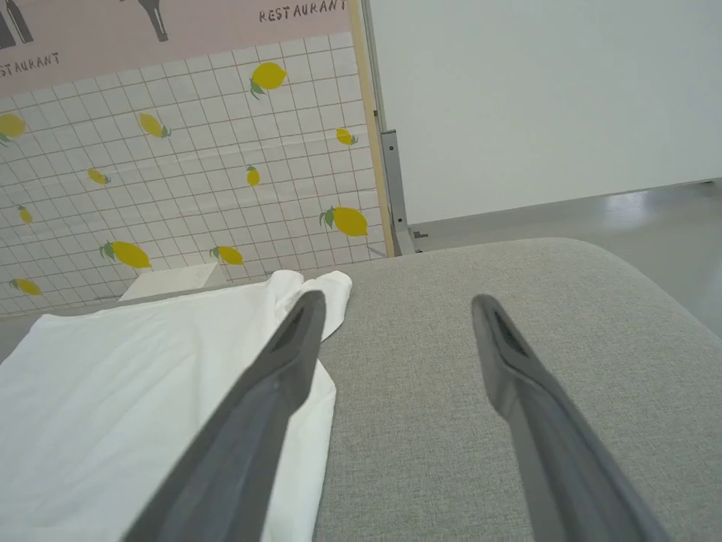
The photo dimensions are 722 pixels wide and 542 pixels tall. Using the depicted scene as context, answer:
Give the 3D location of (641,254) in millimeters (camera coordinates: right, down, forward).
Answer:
(769, -44, 959)

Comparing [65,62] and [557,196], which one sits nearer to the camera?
[65,62]

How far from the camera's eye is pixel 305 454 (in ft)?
0.851

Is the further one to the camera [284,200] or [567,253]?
[284,200]

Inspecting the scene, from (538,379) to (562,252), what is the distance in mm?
424

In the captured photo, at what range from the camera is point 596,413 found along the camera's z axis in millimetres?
254

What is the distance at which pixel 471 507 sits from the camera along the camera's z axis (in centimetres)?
21.8

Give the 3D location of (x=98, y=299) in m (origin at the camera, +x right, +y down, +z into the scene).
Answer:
(-0.753, 0.083, 1.103)

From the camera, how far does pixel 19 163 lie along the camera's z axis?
882 mm

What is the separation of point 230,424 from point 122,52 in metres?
0.955

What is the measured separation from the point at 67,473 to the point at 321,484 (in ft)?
0.649

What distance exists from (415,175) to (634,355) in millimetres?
844

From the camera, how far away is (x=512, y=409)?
76mm

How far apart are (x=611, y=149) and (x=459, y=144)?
44.5 cm

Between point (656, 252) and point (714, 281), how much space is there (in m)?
0.158

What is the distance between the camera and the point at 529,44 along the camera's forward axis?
877 mm

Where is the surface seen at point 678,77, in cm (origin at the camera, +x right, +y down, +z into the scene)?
(84.5, -51.7, 90.2)

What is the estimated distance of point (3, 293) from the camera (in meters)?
1.092

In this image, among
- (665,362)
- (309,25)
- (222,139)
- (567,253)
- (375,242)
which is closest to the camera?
(665,362)

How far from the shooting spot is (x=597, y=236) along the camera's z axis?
3.488 feet

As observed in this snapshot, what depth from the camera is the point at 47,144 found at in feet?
2.824

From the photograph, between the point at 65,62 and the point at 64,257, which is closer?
the point at 65,62

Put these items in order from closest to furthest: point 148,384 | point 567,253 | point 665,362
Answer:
1. point 665,362
2. point 148,384
3. point 567,253
